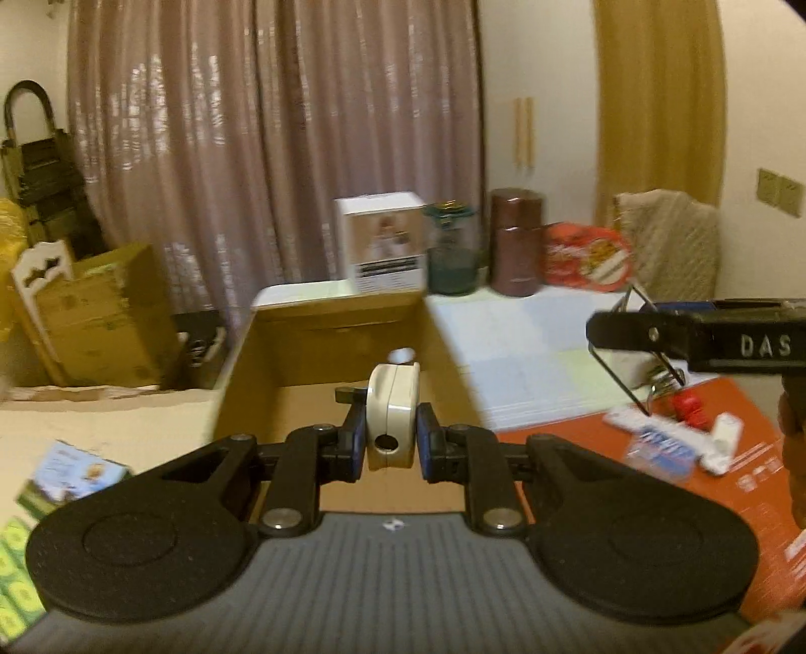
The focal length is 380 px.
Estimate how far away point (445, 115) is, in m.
1.395
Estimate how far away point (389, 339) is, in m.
0.478
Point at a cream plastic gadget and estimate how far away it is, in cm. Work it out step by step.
Position in the image: (393, 391)
Opposite edges: (366, 415), (414, 417)
Apparent size = sqrt((414 - 366)**2 + (417 - 415)**2) = 48 px
Real size ~ 1.7 cm
Depth = focal length * real size / apparent size = 380 * 1.7 / 48 = 13.5 cm
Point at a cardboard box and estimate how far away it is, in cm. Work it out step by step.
Position in the image: (382, 230)
Opposite edges: (341, 244), (425, 240)
Apparent size = sqrt((425 - 341)**2 + (244 - 240)**2) = 84 px
Real size ~ 14.5 cm
Depth = focal length * real size / apparent size = 380 * 14.5 / 84 = 65.6 cm
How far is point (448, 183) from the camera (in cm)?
155.5
